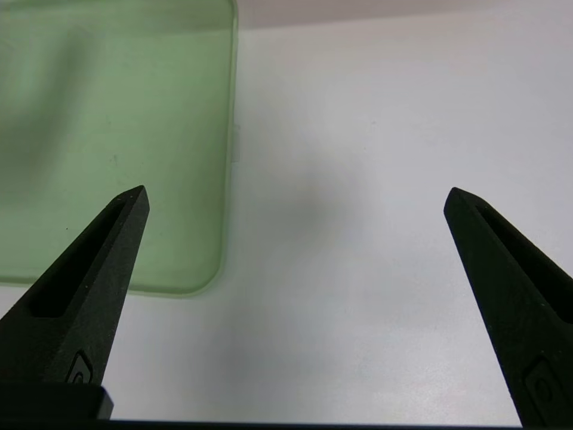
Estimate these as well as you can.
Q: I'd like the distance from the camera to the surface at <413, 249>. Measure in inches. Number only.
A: 11.4
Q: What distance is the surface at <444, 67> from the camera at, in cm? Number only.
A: 30.4
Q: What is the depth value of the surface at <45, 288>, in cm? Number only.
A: 7.6
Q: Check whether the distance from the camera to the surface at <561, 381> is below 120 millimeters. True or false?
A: true
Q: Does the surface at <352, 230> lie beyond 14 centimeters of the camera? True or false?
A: true
